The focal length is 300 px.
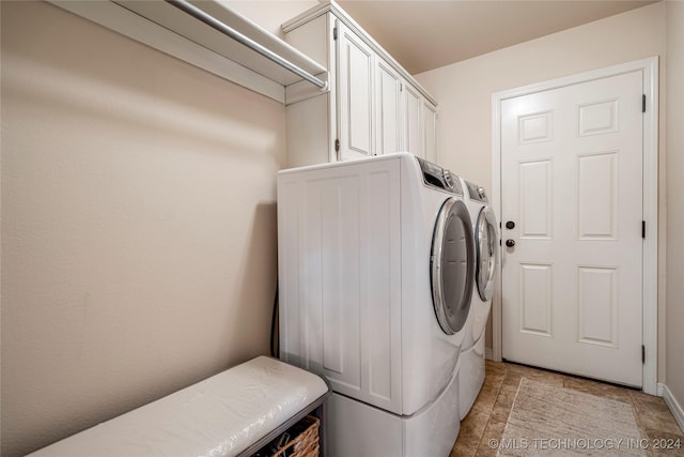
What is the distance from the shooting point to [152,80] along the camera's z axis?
115cm

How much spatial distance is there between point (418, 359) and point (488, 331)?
1.86 meters

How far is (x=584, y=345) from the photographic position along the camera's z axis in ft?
7.40

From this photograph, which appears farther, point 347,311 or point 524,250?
point 524,250

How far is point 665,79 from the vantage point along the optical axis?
6.52ft

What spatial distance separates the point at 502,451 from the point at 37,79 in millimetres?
2363

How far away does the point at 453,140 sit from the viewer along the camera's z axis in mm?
2760

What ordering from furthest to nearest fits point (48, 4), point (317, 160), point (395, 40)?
point (395, 40), point (317, 160), point (48, 4)

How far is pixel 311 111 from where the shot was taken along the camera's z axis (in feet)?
5.17

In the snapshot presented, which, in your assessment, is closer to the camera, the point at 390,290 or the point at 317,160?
the point at 390,290

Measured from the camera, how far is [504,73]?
254cm

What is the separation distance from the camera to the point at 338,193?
4.11ft

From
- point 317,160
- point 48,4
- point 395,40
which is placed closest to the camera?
point 48,4

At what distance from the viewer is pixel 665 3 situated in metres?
1.98

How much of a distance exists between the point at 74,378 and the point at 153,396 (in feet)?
0.91

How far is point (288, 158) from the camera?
170 centimetres

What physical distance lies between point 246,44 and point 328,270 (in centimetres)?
90

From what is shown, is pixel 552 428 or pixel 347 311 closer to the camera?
pixel 347 311

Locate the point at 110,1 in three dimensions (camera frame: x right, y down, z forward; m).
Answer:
(-0.78, -0.77, 1.02)

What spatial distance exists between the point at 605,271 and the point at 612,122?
1068mm

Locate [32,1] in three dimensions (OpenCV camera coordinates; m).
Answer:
(-0.91, -0.67, 0.89)

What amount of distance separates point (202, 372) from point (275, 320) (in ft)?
1.35

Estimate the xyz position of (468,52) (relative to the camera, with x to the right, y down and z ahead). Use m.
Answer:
(1.09, -1.51, 2.60)
